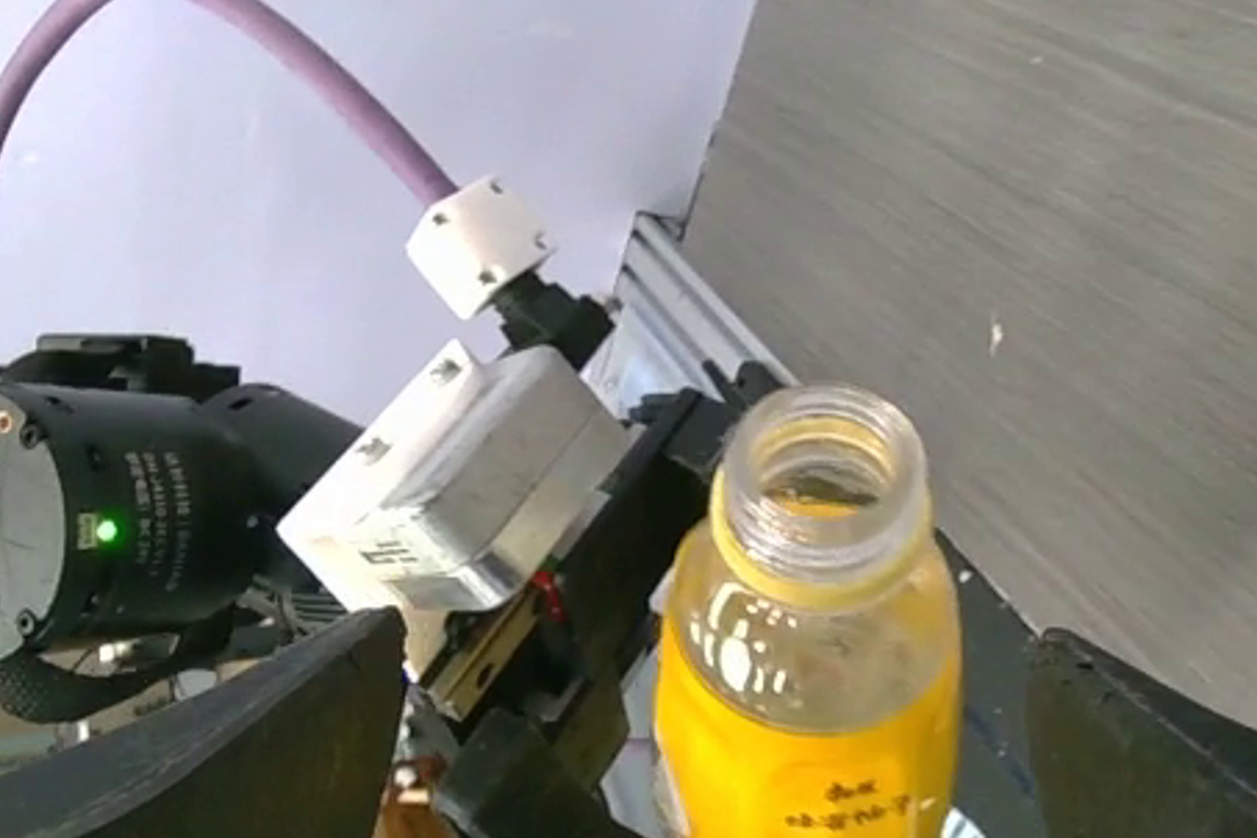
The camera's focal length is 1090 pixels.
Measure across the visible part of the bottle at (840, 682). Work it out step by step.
Real size ~ 5.1 cm
Endpoints: (661, 666), (959, 693)
Size in pixels = sqrt((959 - 661)**2 + (693 - 666)**2) = 299 px
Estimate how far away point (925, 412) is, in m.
0.563
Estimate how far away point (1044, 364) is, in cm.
49.4
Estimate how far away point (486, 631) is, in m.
0.223
